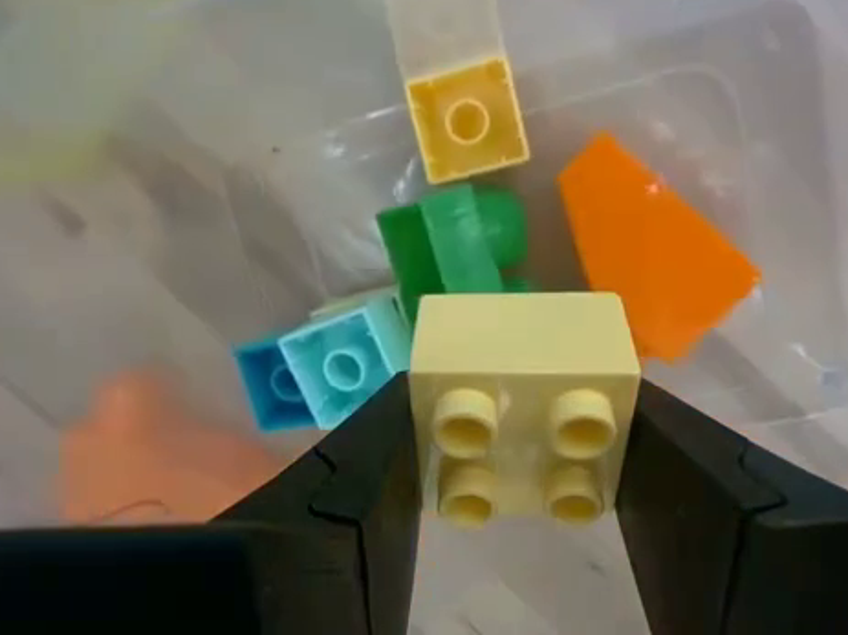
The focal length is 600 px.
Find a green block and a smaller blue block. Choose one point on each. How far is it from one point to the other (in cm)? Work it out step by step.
Green block: pixel (455, 235), depth ≈ 16.9 cm
Smaller blue block: pixel (271, 387), depth ≈ 20.8 cm
Difference across the image ≈ 8.1 cm
Depth difference = 20.8 − 16.9 = 3.9 cm
Straight-line distance = √(difference across the image² + depth difference²) = √(8.1² + 3.9²) = 9.0 cm
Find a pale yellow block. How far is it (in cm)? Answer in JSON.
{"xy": [524, 377], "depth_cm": 8.2}
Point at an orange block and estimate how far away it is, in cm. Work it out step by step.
Position in the image: (658, 257)
Edge pixels: (561, 172), (714, 325)
Apparent size = √((714 − 561)² + (325 − 172)²) = 216 px
Real size ≈ 6.2 cm
Distance = focal length × real size / apparent size = 600 × 6.2 / 216 = 17.2 cm
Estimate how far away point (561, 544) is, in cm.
23.4
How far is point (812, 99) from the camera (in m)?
0.185
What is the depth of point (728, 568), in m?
0.063
